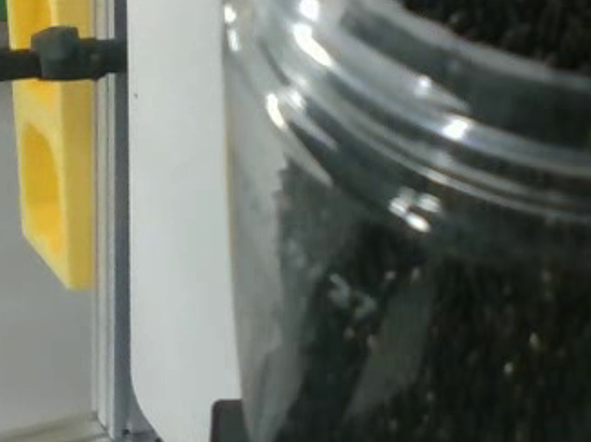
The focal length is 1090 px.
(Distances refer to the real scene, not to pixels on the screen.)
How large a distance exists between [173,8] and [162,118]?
0.075 m

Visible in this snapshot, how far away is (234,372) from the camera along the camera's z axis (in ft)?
2.172

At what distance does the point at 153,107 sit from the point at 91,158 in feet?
0.722

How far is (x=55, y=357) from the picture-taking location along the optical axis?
118.2 centimetres

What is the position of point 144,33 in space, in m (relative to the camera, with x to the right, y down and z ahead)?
(-0.097, -0.120, 0.701)

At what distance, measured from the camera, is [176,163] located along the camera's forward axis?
68.9 centimetres

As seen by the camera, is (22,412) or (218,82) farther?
(22,412)

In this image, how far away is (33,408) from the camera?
43.27 inches

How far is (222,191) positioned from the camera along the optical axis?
2.082 ft

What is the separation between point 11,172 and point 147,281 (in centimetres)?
87.0

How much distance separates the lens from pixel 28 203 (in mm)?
1025

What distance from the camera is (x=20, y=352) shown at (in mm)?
1188

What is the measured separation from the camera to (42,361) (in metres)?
1.175

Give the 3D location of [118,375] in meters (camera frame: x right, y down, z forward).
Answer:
(-0.153, 0.135, 0.941)

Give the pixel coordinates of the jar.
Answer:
(513, 163)

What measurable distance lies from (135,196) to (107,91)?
12.7 cm

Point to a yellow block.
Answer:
(53, 91)
